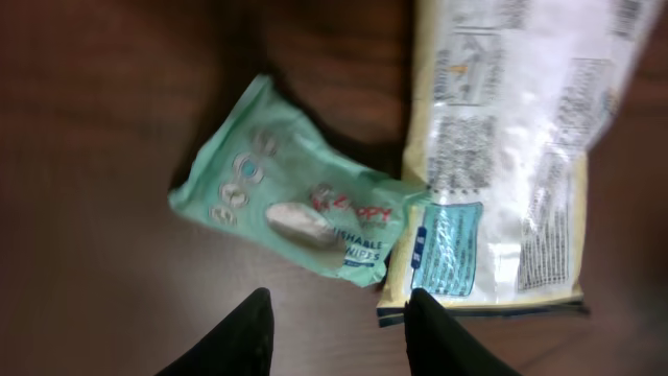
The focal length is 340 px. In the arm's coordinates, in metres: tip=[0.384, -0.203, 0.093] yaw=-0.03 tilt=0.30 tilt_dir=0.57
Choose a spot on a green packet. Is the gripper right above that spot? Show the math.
Green packet: pixel (275, 189)
Going straight down, the gripper lands at: (298, 222)
Offset right in the image ≈ -0.009 m
Offset up in the image ≈ 0.015 m
Image right, in the arm's axes = (cos(yaw), sin(yaw)) = (cos(-0.03), sin(-0.03)) = (1.000, -0.030)
Image up, in the arm's axes = (-sin(yaw), cos(yaw)) = (0.030, 1.000)
Move = offset right · image right + offset up · image up = -0.009 · (1.000, -0.030) + 0.015 · (0.030, 1.000) = (-0.009, 0.015) m
New position = tip + move = (0.384, -0.203) + (-0.009, 0.015) = (0.375, -0.188) m
Distance to move = √((-0.009)² + 0.015²) = 0.017 m
Lined up (within 0.02 m)? 0.017 < 0.02, so yes
